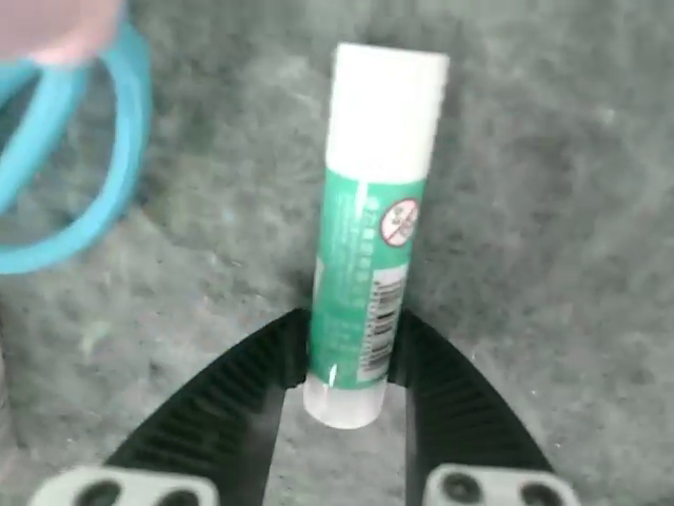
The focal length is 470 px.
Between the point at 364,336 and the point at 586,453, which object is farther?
the point at 586,453

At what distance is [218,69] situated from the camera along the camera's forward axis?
0.091m

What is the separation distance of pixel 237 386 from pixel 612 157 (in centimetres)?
9.0

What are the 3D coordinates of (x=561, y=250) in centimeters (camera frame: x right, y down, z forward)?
(4.8, -0.1, 10.7)

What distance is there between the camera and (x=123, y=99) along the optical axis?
0.088 m

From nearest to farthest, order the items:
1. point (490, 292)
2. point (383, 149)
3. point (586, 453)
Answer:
point (383, 149), point (490, 292), point (586, 453)

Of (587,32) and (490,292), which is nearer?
(587,32)

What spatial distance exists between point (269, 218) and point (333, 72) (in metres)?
0.034

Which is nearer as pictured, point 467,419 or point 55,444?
point 467,419

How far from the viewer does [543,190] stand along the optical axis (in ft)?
0.333

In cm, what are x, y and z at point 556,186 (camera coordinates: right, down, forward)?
(4.4, -1.4, 10.1)

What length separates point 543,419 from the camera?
0.419 feet

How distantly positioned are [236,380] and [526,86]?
0.082 m

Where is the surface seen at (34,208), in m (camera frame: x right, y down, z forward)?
(-0.068, -0.010, 0.104)

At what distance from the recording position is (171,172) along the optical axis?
0.329 feet

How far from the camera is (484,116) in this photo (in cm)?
9.5

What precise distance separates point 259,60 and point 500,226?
0.061 meters

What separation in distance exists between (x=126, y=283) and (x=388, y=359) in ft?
0.210

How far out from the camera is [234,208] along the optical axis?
0.340 feet

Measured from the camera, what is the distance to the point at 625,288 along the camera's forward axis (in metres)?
0.111

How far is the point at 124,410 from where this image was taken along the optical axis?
0.423 ft

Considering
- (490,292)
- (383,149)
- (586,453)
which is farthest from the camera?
(586,453)

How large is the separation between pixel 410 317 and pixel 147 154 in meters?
0.068
